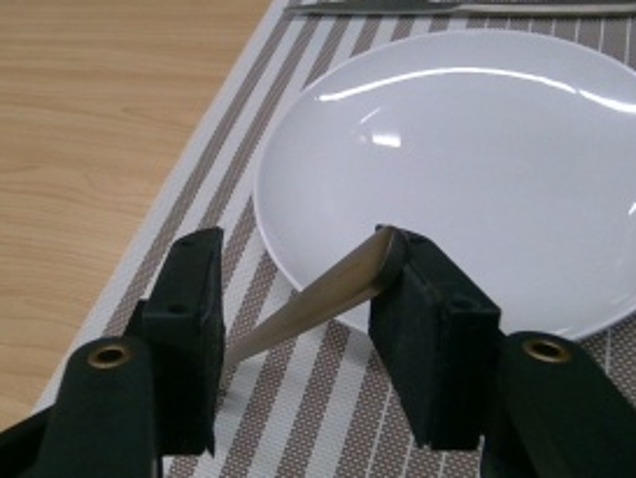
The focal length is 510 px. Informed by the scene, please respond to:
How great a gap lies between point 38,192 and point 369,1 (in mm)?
268

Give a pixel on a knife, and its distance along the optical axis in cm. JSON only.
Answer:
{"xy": [476, 5], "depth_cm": 33.8}

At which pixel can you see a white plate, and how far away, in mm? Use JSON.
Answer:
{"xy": [488, 152], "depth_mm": 275}

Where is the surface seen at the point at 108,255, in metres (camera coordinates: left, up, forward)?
(0.122, -0.010, 0.283)

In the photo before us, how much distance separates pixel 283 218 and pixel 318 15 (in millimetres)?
193

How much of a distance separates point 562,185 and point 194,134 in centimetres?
21.4

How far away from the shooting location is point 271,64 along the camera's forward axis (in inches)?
13.90

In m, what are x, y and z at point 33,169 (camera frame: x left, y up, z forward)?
(0.201, 0.049, 0.335)

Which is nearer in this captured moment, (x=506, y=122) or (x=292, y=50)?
(x=506, y=122)

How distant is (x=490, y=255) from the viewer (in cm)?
24.3

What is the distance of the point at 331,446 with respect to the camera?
8.23 inches

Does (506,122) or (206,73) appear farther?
(206,73)

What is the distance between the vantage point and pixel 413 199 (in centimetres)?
26.6

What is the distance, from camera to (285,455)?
209 mm

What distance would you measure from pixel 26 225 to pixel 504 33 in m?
0.31

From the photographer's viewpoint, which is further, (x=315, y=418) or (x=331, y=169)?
(x=331, y=169)

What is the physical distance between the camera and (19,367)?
0.25 m

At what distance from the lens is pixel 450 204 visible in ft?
0.86

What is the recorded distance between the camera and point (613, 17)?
31.8cm
